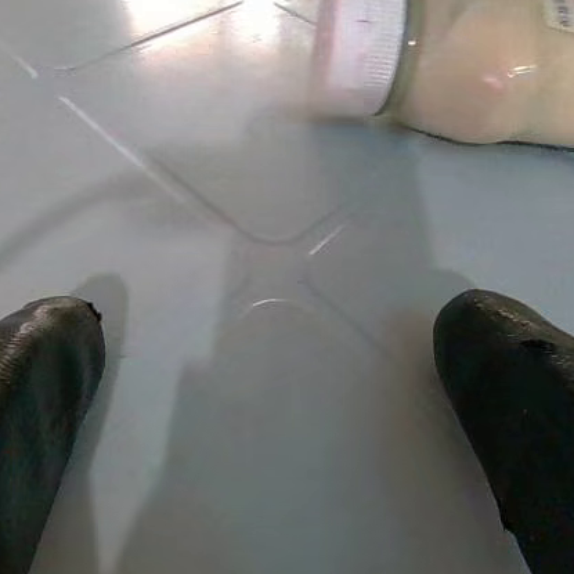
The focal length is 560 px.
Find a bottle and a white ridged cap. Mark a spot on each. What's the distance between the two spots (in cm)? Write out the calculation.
Bottle: pixel (475, 56), depth ≈ 14.1 cm
White ridged cap: pixel (361, 22), depth ≈ 14.2 cm
Difference across the image ≈ 3.0 cm
Depth difference = 14.2 - 14.1 = 0.1 cm
Straight-line distance = √(difference across the image² + depth difference²) = √(3.0² + 0.1²) = 3.0 cm
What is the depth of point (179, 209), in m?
0.146
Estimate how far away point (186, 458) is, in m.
0.095
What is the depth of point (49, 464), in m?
0.079
